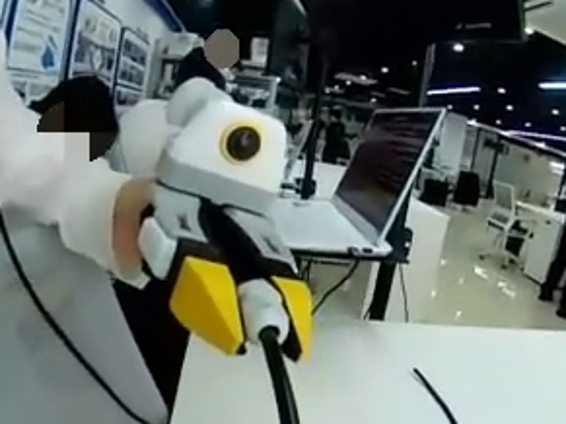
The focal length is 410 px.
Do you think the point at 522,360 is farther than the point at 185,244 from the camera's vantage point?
Yes

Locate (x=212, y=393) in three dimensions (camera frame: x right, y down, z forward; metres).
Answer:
(-0.087, 0.216, 0.455)

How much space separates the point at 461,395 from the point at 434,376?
5.7 cm

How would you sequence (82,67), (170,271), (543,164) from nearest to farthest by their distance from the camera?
(170,271) → (82,67) → (543,164)

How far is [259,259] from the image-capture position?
0.683 ft

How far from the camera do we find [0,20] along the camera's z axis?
1.476 meters

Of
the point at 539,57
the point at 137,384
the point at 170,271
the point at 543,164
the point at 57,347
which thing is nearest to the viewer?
the point at 170,271

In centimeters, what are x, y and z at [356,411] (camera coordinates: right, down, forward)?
(8.9, 24.1, 45.1)

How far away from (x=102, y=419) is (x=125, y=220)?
0.586 ft

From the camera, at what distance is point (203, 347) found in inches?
21.88

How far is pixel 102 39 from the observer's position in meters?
2.740

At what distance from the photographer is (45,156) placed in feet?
1.011

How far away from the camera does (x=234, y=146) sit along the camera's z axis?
25.1 centimetres

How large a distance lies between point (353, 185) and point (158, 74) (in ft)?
13.602

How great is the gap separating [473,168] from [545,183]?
3.478ft

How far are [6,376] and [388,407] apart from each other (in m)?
0.431

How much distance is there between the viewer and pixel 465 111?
514.1cm

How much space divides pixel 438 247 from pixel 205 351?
181.3 cm

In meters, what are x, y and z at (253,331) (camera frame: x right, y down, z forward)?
(-0.012, 0.049, 0.163)

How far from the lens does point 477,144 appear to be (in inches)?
205.15

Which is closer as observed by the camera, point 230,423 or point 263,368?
point 230,423

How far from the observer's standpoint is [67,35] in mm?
2196

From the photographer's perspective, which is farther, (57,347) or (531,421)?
(531,421)
